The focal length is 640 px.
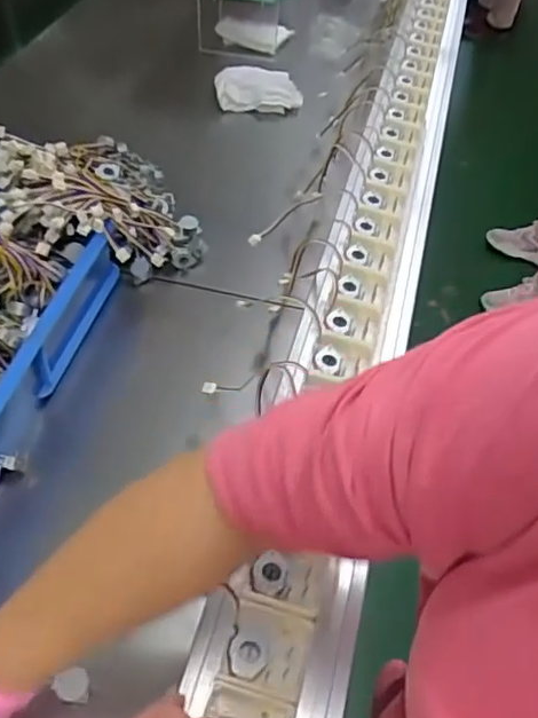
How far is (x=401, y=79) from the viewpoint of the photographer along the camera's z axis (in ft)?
3.08

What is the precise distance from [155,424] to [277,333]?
0.21 meters

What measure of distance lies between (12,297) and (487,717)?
2.022 feet

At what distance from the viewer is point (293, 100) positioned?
3.841ft

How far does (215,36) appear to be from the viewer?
1348 mm

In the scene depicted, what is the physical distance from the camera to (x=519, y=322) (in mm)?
264

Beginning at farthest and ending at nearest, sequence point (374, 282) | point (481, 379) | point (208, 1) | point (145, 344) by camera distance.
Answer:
point (208, 1) → point (145, 344) → point (374, 282) → point (481, 379)

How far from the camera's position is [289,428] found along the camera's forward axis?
315mm

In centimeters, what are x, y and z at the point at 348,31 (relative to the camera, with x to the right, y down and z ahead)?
(16.8, -69.5, 142.4)

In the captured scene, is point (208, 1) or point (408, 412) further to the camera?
point (208, 1)

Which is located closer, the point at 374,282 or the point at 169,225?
the point at 374,282

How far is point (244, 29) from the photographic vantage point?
4.353 ft

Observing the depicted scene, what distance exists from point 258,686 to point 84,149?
0.74 m

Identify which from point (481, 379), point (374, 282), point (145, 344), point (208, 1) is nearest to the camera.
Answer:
point (481, 379)

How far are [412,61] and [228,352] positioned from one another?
52.4 cm

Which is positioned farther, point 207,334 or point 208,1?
point 208,1

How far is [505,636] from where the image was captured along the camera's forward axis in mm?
241

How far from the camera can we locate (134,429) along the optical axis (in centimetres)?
88.1

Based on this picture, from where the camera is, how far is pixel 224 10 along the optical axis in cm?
127.0

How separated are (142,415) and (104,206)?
28.1cm

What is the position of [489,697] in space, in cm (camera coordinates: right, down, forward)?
(8.5, 13.1, 24.4)

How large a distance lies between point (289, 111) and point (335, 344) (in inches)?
28.62

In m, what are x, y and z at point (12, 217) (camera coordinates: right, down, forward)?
(-0.279, -0.152, 0.703)
